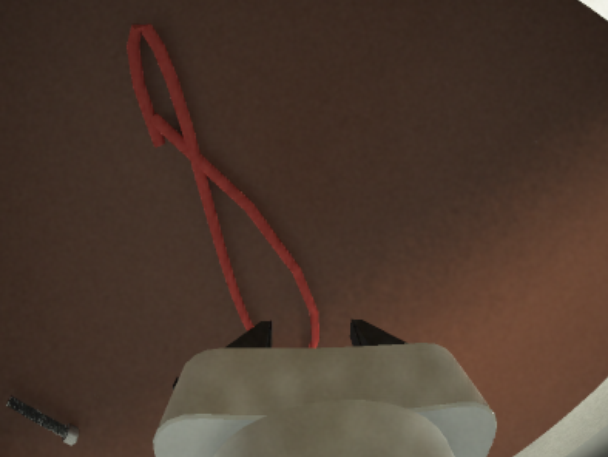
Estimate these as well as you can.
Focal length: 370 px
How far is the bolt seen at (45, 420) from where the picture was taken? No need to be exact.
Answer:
Looks like 30 cm.
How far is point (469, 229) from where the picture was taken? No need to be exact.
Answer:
Looks like 20 cm.
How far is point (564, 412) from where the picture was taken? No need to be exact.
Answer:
Looks like 39 cm.
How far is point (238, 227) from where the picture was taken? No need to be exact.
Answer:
Looks like 19 cm.
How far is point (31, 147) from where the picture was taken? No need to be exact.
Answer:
Looks like 15 cm.
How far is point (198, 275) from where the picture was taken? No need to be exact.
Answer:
Looks like 21 cm.
